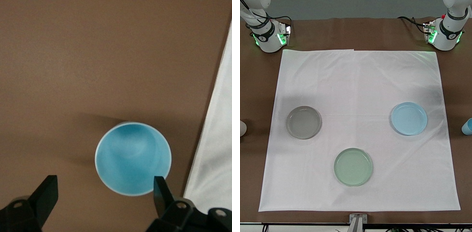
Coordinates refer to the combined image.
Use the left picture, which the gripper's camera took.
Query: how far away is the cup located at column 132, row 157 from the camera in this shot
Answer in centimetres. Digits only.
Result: 26.7
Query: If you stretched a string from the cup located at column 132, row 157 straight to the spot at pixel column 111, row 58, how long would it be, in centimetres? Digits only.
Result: 14.2
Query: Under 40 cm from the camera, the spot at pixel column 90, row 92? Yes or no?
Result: Yes
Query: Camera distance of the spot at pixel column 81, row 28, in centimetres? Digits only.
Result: 25.5
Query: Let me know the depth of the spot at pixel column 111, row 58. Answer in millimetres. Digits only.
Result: 259
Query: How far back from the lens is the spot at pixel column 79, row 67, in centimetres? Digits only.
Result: 26.0
